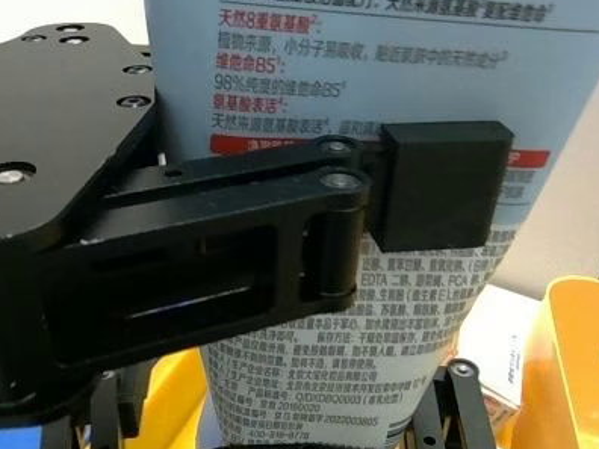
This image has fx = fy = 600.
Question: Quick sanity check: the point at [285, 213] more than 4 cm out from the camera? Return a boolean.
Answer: true

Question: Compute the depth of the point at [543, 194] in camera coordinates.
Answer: 50 cm

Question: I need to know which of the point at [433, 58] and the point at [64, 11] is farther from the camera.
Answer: the point at [64, 11]

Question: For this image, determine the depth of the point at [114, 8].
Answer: 53 cm

